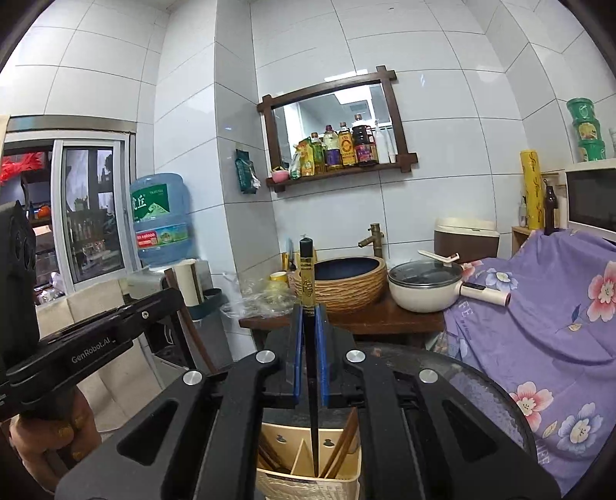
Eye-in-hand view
Prompt: What is the depth value of the spot at 110,177, in inches?
Response: 33.1

Prompt: What's the distance to the spot at 126,107 from the camera position, in inches?
Response: 32.4

Prompt: Which has the larger distance to the camera, the spot at 167,199 or the spot at 306,218?
Response: spot at 306,218

Prompt: How far from the spot at 126,107 is the spot at 167,199, in inches?
Response: 27.4

Prompt: What is the true 3D distance from the spot at 306,218 to the spot at 246,126, in inches?
Response: 23.3

